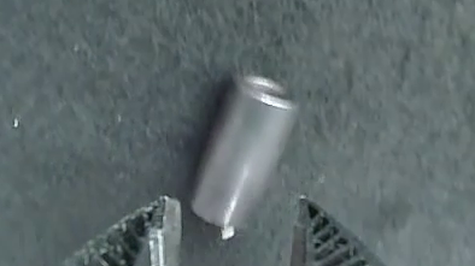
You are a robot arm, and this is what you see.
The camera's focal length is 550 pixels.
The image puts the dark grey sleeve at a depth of 5.4 in.
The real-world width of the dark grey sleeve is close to 0.7 in.
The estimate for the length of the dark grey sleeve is 1.6 in.
